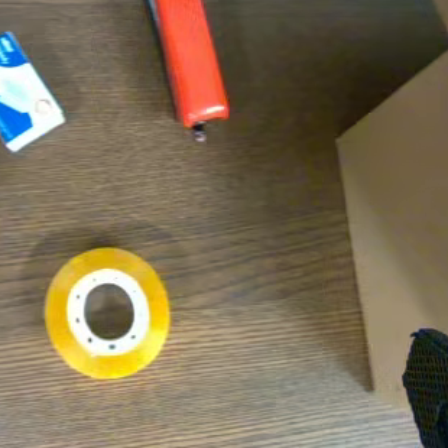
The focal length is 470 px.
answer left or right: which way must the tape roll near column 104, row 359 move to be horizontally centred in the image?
Right
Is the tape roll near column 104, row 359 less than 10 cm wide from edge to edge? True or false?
True
